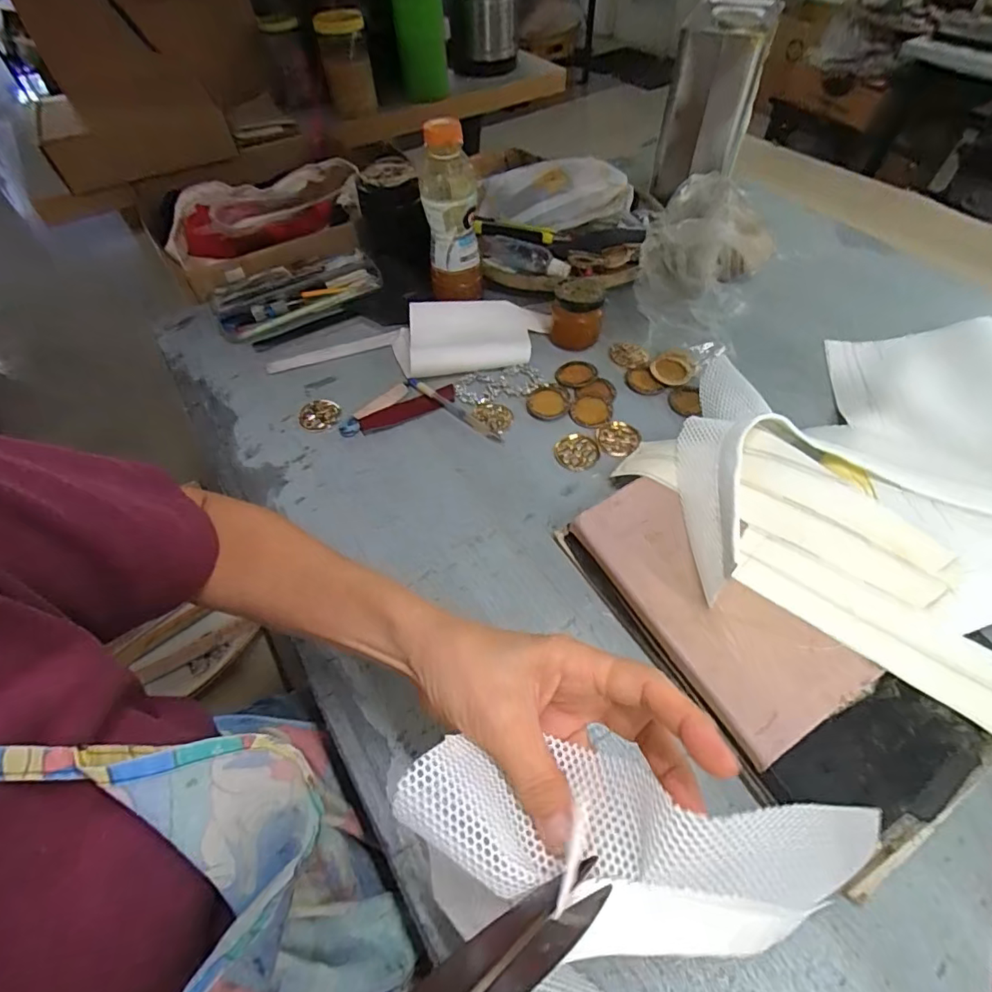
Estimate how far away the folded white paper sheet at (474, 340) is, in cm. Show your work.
Opposite edges: (407, 334), (548, 331)
Physical span parallel to the image plane ≈ 17.3 cm
Span in pixels = √((548 - 407)² + (334 - 331)²) = 141 px
Focal length ≈ 510 px
Depth = focal length · physical span / span in pixels = 510 · 17.3 / 141 = 62.6 cm
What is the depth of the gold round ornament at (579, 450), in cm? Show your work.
Opposite edges: (553, 452), (600, 452)
Physical span parallel to the image plane ≈ 4.9 cm
Span in pixels = 600 - 553 = 47 px
Depth = focal length · physical span / span in pixels = 510 · 4.9 / 47 = 53.2 cm
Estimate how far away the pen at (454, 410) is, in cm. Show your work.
Opposite edges: (408, 378), (501, 440)
Physical span parallel to the image plane ≈ 12.5 cm
Span in pixels = √((501 - 408)² + (440 - 378)²) = 112 px
Depth = focal length · physical span / span in pixels = 510 · 12.5 / 112 = 56.9 cm
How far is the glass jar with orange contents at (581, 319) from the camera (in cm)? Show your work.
Opposite edges: (577, 277), (577, 351)
Physical span parallel to the image plane ≈ 8.9 cm
Span in pixels = 351 - 277 = 74 px
Depth = focal length · physical span / span in pixels = 510 · 8.9 / 74 = 61.3 cm
